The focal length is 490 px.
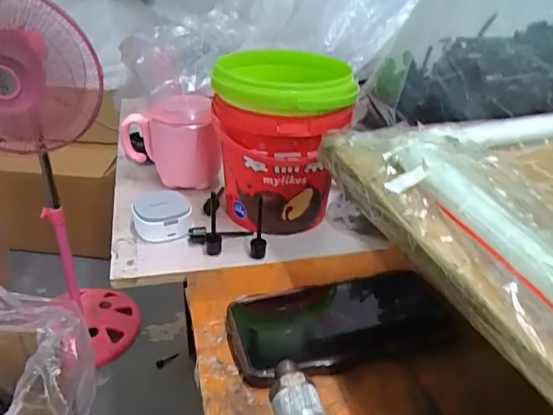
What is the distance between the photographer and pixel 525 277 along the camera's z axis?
0.669 ft

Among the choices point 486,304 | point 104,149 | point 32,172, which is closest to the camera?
point 486,304

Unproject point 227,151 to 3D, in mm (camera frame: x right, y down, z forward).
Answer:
(-46, -52, 455)

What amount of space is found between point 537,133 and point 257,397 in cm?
26.6

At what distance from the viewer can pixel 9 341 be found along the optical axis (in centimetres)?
72.8

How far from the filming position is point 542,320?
18.8 centimetres

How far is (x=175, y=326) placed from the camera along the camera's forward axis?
1.360m

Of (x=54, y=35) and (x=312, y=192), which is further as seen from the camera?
(x=54, y=35)

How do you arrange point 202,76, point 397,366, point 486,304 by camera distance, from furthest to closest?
1. point 202,76
2. point 397,366
3. point 486,304

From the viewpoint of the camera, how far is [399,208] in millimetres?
272

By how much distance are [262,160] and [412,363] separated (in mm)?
213

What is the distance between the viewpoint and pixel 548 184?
299mm

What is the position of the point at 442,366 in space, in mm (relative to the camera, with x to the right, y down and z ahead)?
(119, 114, 349)

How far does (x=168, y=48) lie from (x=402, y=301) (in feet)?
1.390

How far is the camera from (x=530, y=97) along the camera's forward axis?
413mm

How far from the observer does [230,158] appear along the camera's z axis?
1.503 feet

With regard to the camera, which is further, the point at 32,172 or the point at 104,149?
the point at 104,149

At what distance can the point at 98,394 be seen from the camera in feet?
3.854

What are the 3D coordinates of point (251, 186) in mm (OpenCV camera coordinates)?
(-24, -20, 467)

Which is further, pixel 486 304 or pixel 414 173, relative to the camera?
pixel 414 173

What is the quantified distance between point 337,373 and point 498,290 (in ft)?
0.533

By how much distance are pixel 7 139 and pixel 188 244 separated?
72.3cm

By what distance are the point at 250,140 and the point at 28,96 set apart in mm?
677
